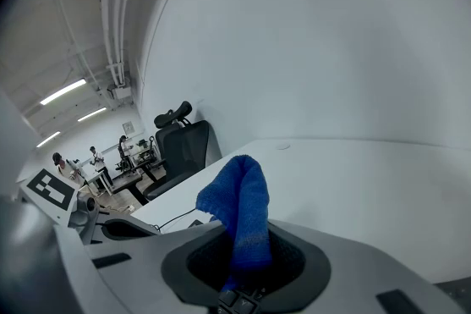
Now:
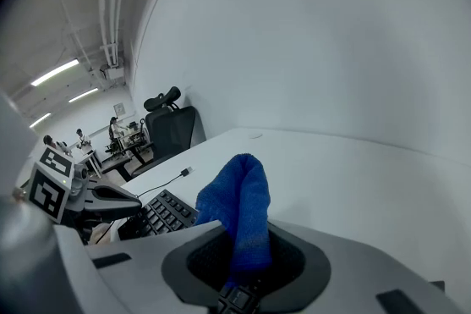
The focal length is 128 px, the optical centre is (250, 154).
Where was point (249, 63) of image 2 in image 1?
[268, 70]
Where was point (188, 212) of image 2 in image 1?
hidden
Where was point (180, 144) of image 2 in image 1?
[194, 160]
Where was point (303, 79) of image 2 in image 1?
[331, 82]
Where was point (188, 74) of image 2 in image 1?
[199, 88]
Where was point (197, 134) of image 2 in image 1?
[212, 149]
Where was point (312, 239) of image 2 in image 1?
on the gripper
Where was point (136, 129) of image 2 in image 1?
[146, 146]
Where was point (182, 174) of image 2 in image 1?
hidden
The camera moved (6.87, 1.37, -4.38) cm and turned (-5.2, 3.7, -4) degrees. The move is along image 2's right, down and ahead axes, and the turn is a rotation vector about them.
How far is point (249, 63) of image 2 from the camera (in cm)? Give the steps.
Match in image 1: (268, 70)
Lens distortion: too large to triangulate
Depth ≈ 45.5 cm
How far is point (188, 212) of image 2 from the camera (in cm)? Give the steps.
Match in image 1: hidden, so can't triangulate
Depth ≈ 17.3 cm
